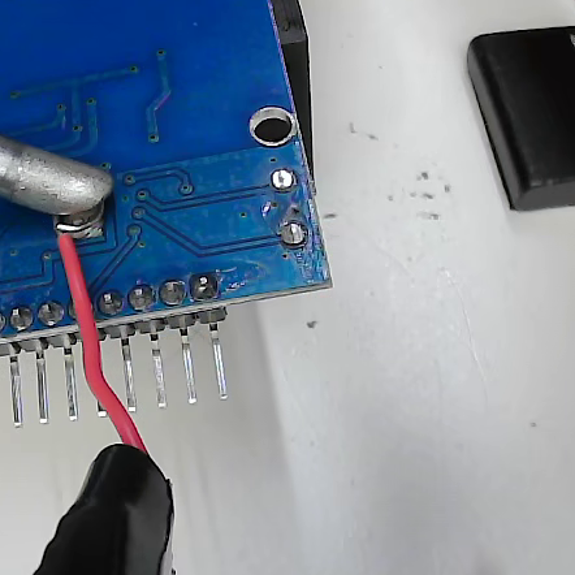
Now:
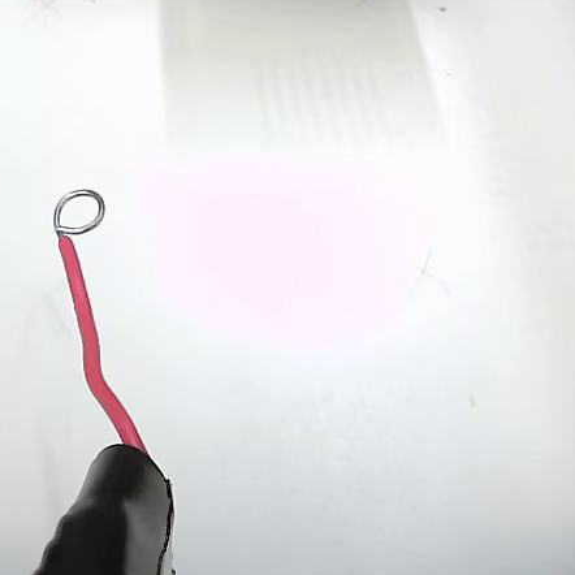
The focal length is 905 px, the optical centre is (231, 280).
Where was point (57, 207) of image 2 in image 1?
out of view
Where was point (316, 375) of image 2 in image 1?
out of view
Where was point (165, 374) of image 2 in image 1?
out of view
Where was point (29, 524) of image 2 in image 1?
out of view
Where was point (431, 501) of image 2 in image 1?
out of view
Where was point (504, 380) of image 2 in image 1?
out of view
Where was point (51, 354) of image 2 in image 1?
out of view
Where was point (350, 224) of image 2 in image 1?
out of view
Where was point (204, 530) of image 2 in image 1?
out of view
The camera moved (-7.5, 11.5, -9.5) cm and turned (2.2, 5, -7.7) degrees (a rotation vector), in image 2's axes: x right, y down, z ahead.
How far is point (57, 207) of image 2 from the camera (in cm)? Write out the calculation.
In image 1: out of view, so can't triangulate
Depth ≈ 27.2 cm
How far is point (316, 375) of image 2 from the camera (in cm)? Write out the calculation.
In image 1: out of view, so can't triangulate
Depth ≈ 25.0 cm
